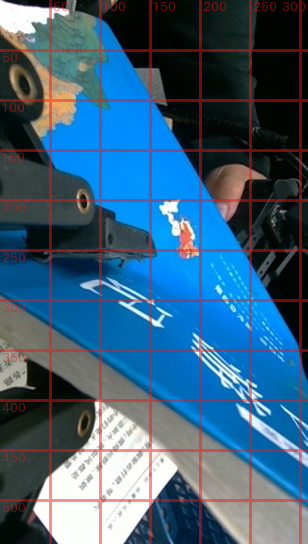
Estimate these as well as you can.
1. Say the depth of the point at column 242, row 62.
In this image, the depth of the point at column 242, row 62 is roughly 315 mm.
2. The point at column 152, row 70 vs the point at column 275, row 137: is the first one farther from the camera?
Yes.
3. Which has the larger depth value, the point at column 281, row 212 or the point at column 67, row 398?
Comparing how far the point at column 281, row 212 and the point at column 67, row 398 are from the camera, the farther is the point at column 281, row 212.
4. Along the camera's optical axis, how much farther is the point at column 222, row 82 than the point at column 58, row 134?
The camera's distance to the point at column 222, row 82 is greater than its distance to the point at column 58, row 134 by 176 mm.
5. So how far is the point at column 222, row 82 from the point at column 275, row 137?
Straight-line distance, the point at column 222, row 82 to the point at column 275, row 137: 92 mm.
